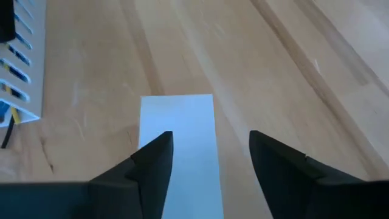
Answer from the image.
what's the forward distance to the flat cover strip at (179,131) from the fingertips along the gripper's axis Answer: Approximately 2.5 centimetres.
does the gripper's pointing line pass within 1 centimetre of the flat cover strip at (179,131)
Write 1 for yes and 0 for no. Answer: 0
